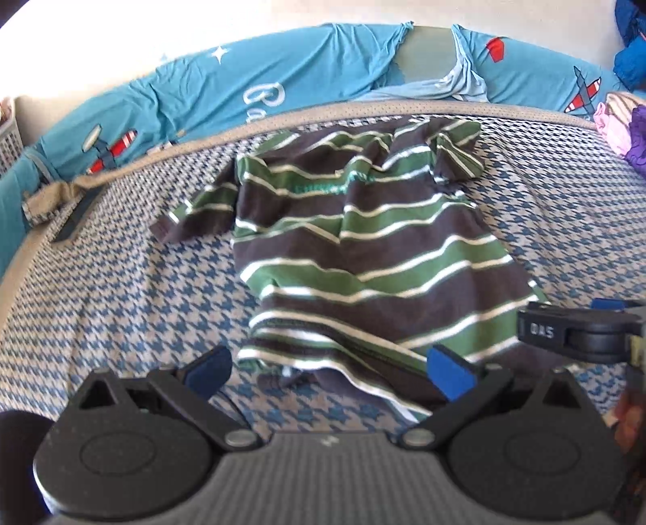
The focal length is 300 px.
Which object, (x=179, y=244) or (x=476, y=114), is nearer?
(x=179, y=244)

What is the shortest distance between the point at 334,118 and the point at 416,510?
539 millimetres

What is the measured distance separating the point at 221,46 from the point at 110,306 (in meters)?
0.490

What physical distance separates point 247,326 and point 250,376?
0.051 m

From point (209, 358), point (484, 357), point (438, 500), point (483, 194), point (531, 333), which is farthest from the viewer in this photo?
point (483, 194)

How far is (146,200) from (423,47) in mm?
564

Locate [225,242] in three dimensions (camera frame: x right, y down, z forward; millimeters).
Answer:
(-123, -43, 342)

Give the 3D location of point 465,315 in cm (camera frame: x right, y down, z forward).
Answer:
(11.5, 3.2, 23.5)

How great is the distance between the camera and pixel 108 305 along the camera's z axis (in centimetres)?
29.5

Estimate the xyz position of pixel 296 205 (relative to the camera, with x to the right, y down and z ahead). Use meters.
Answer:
(-0.039, -0.088, 0.353)

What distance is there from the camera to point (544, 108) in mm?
475

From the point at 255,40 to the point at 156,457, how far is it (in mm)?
603

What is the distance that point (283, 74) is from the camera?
0.444 meters

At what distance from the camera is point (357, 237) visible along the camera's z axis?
317mm

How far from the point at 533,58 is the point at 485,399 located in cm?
74.3

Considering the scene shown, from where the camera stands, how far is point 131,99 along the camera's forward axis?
416 millimetres

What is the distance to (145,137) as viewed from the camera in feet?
1.528

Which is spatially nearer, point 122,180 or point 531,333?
point 531,333

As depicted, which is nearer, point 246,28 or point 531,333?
point 531,333

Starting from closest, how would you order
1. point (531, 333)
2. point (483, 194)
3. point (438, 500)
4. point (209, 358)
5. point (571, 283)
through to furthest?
point (438, 500) < point (209, 358) < point (531, 333) < point (571, 283) < point (483, 194)

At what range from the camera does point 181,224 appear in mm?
319

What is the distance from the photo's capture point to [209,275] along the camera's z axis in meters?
0.313

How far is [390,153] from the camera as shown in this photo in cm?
35.5
